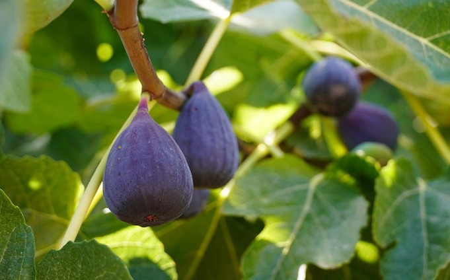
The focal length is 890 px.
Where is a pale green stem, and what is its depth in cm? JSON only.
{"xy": [90, 193], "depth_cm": 49.3}
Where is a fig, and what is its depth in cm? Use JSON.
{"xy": [147, 174], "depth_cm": 43.7}
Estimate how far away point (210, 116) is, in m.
0.505
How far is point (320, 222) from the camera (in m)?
0.607
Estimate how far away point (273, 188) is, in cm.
63.7
